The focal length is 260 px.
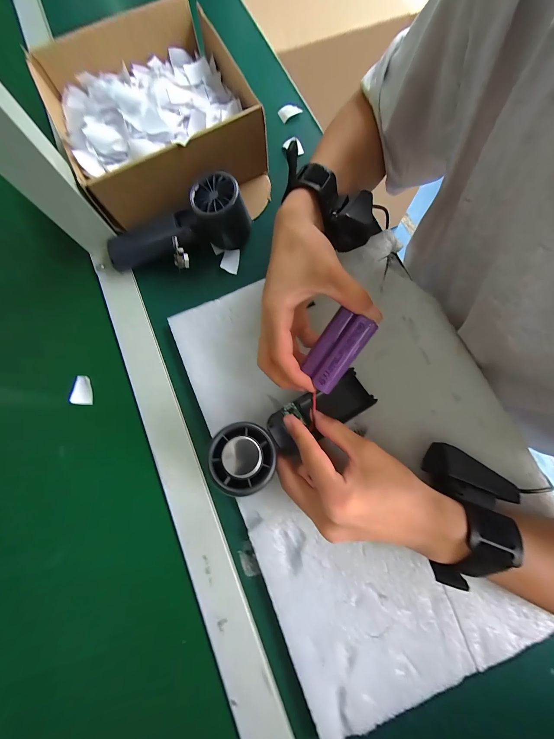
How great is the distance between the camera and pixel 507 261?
0.614 feet

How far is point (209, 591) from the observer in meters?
0.238

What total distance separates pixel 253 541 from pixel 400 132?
40.8cm

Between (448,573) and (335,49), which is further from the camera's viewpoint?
(335,49)

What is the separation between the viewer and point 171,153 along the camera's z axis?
9.98 inches

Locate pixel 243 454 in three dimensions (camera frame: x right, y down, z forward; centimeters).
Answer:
(-2.7, 6.6, 20.2)

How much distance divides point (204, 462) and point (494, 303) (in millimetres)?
293

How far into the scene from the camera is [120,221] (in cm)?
29.2

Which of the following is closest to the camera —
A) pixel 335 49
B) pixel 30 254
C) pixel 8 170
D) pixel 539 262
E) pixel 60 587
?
pixel 539 262

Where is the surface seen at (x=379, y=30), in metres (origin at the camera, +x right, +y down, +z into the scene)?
(0.203, -0.672, 0.510)

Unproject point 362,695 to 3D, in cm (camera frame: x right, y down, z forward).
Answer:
(7.1, 26.8, 21.2)

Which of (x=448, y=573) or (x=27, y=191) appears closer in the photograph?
(x=448, y=573)

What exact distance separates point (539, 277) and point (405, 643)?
30.7cm

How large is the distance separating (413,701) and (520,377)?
28.3 cm

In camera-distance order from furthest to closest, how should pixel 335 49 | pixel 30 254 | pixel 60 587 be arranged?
pixel 335 49 > pixel 60 587 > pixel 30 254

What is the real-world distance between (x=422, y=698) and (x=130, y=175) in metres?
0.530

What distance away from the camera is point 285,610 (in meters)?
0.222

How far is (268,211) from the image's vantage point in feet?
1.060

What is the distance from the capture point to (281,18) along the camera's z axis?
20.82 inches

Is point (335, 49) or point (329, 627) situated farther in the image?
point (335, 49)

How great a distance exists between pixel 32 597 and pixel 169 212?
0.621 metres

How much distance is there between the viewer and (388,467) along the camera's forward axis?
0.192 m

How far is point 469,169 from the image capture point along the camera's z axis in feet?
0.721
